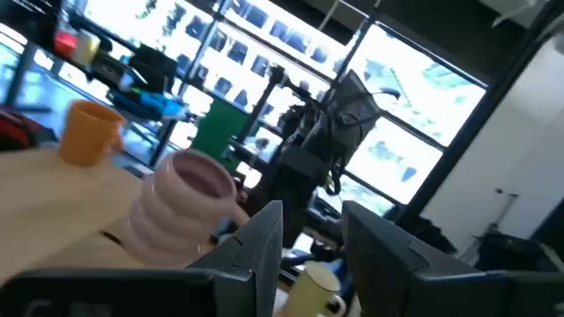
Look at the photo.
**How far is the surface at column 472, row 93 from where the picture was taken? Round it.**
about 3.5 m

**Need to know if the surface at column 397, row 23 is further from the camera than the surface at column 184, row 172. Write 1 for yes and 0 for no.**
1

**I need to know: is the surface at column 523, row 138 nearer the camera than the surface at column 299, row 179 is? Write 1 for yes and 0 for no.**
0

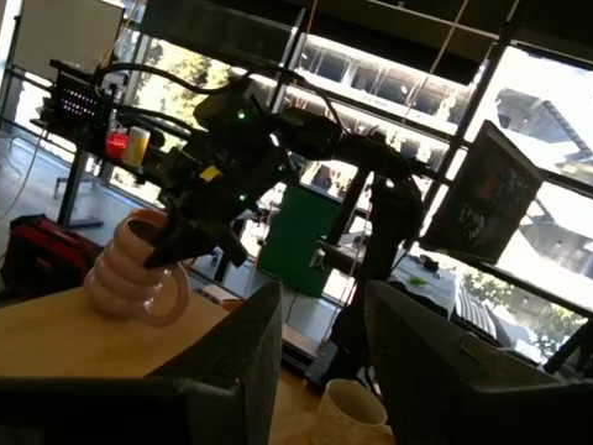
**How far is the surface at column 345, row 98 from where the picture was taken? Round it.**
about 3.6 m

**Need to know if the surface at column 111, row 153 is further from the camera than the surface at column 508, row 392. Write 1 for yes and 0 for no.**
1

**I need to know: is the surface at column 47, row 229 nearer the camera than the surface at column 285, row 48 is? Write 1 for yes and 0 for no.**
1

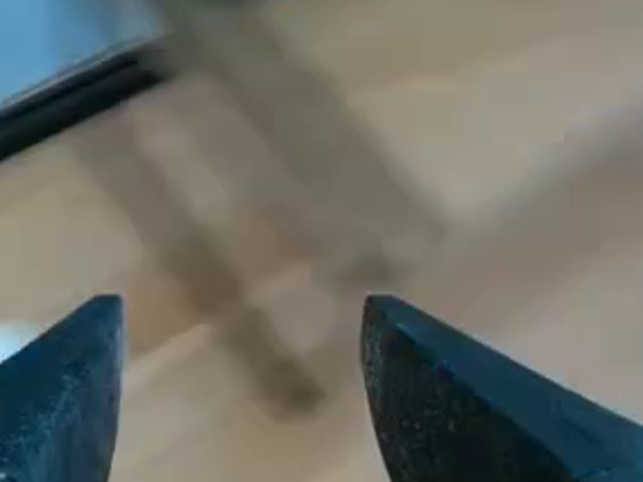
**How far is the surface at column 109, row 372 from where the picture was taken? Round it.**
about 0.1 m

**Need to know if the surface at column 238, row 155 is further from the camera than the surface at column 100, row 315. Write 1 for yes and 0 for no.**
1

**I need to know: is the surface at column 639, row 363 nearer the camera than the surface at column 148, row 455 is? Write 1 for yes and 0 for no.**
0

